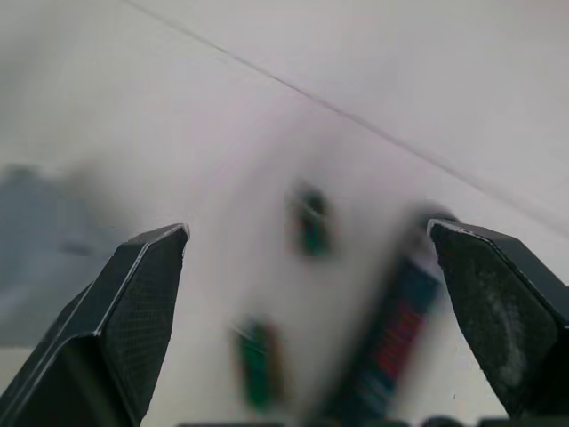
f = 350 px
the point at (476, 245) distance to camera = 78 mm
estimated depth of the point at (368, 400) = 185 mm
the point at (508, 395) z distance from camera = 69 mm
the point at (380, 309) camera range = 204 mm
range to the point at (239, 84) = 292 mm
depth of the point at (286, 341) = 204 mm
